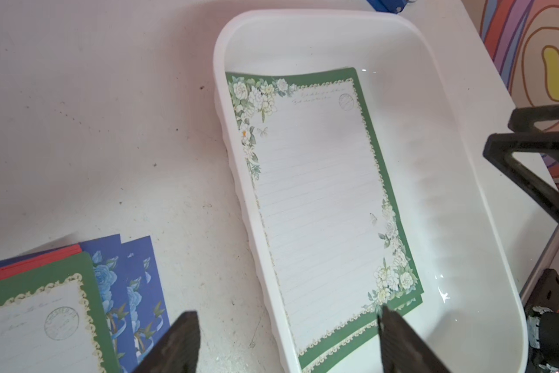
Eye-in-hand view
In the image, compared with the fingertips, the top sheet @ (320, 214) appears higher.
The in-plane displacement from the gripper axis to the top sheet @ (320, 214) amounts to 3.3 cm right and 8.6 cm down.
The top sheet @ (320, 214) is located 19.9 cm from the end effector's fingertips.
